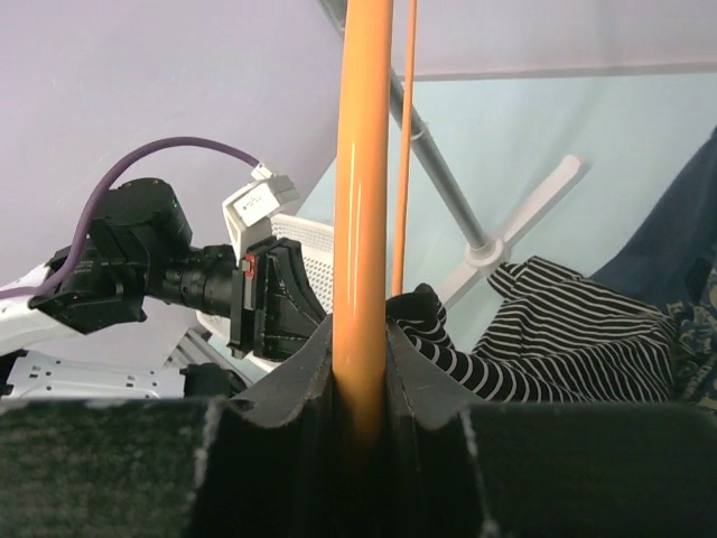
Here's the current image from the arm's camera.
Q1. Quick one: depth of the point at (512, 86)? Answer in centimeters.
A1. 78 centimeters

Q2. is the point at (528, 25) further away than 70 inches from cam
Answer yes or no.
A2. No

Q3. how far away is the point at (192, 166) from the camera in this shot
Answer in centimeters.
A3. 83 centimeters

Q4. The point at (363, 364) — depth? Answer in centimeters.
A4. 10 centimeters

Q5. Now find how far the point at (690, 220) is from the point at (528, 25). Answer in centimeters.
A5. 50 centimeters

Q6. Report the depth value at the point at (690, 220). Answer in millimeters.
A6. 381 millimeters

